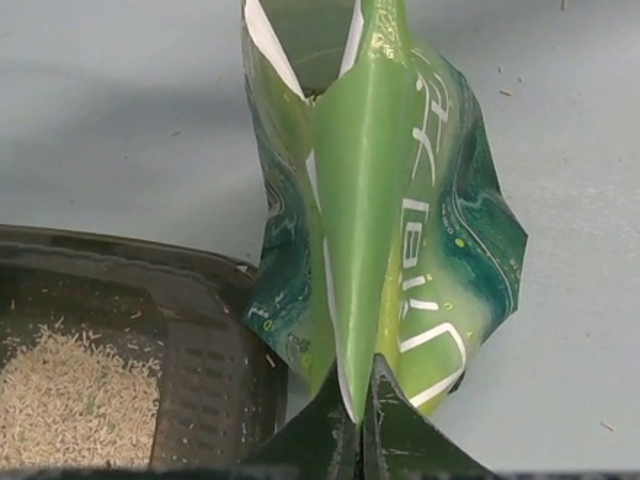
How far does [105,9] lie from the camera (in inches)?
20.26

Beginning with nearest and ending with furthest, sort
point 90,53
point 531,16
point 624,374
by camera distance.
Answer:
point 624,374 → point 531,16 → point 90,53

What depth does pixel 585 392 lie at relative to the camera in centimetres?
32.3

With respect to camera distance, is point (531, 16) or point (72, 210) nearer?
point (531, 16)

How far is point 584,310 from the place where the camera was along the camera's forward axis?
0.336 metres

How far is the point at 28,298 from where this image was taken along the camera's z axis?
44.0cm

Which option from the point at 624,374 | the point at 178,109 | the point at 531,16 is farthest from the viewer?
the point at 178,109

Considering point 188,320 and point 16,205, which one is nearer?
point 188,320

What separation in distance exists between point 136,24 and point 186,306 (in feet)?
0.926

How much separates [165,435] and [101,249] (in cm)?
11.8

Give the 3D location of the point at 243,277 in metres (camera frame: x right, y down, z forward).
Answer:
(-0.044, 0.022, 0.333)

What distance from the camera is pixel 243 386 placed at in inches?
12.57

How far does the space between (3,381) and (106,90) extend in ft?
0.793

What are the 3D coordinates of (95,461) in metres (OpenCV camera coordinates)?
(-0.155, 0.154, 0.395)

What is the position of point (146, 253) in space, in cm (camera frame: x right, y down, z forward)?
(-10.2, 0.9, 34.6)

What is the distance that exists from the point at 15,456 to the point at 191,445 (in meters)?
0.177

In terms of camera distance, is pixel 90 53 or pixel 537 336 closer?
pixel 537 336

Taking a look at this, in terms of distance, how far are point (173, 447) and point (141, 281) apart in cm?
9.7

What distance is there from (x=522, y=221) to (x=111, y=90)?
34.6cm

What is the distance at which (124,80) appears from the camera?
488 mm

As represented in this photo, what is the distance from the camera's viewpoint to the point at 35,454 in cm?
41.0

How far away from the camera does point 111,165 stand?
0.471 meters

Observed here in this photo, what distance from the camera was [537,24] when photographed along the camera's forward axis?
0.391 m
